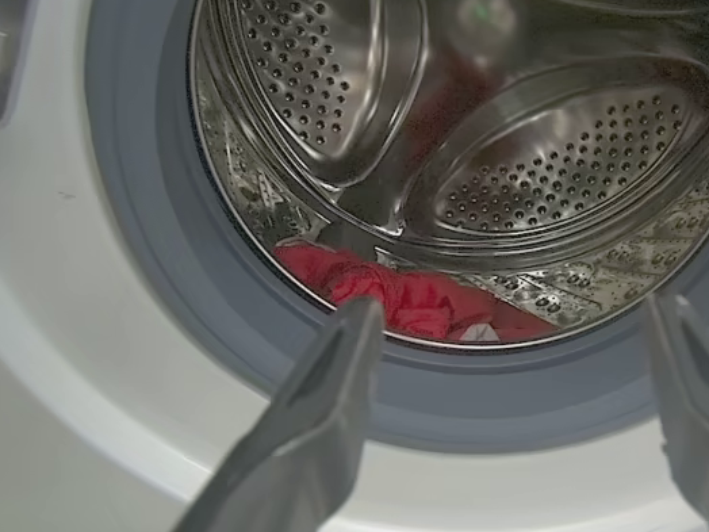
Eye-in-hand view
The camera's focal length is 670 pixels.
The spot at pixel (631, 152) is at a depth of 67 cm.
The spot at pixel (18, 226) is at a depth of 36 cm.
The spot at pixel (430, 466) is at a depth of 40 cm.
The spot at pixel (406, 299) is at a depth of 54 cm.
The spot at pixel (342, 46) is at a depth of 67 cm.
